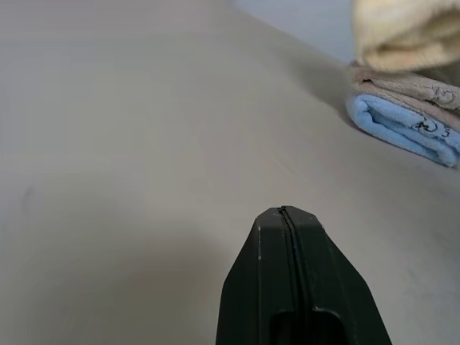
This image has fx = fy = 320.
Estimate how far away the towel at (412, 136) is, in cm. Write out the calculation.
Physical span ≈ 4.2 cm
Edges: (407, 150), (421, 115)
Apparent span = sqrt((421 - 407)^2 + (150 - 115)^2) = 38 px
Depth = focal length * physical span / apparent span = 320 * 4.2 / 38 = 35.4 cm
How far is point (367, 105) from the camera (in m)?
0.359
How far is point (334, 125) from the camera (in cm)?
35.3
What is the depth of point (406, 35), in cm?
30.3
